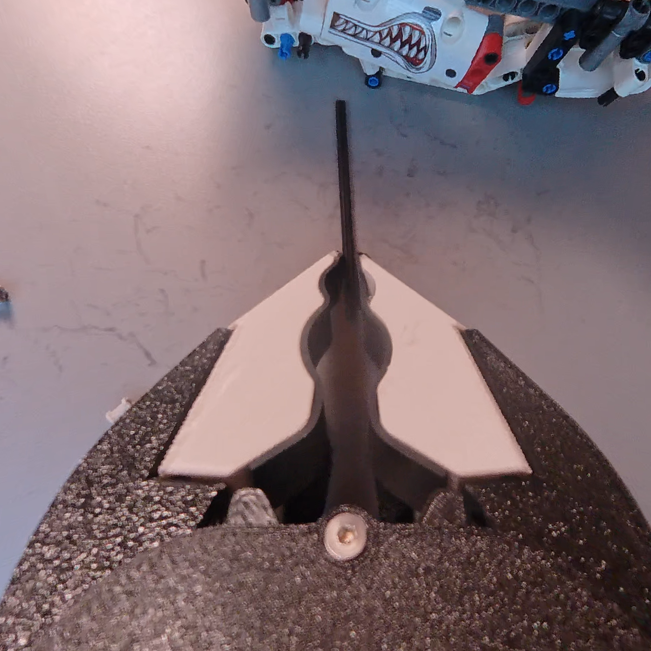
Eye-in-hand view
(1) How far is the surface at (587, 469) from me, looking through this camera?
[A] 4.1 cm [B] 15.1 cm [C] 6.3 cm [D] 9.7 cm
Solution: [C] 6.3 cm
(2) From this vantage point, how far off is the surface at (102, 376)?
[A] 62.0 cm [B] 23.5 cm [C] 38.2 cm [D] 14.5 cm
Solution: [D] 14.5 cm
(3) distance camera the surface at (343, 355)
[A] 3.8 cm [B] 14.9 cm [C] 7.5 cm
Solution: [B] 14.9 cm
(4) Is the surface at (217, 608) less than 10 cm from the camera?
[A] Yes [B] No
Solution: [A] Yes
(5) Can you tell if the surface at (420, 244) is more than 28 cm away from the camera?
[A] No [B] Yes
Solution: [A] No
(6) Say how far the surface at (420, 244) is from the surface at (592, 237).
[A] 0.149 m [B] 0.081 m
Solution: [B] 0.081 m
